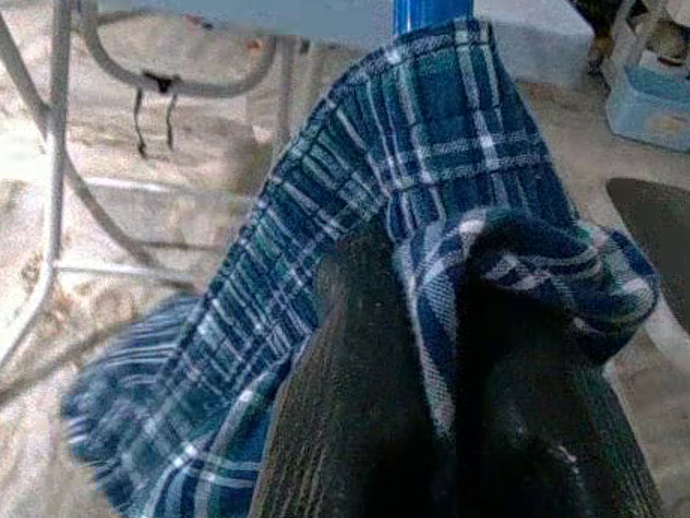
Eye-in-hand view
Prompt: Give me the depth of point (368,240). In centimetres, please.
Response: 8.8 cm.

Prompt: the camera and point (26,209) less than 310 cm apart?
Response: Yes.

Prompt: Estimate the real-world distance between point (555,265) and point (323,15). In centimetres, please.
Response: 40.0 cm.

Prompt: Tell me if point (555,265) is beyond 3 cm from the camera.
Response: Yes.

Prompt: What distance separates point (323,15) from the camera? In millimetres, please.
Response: 428 mm.

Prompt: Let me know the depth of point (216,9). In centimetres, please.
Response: 42.2 cm.

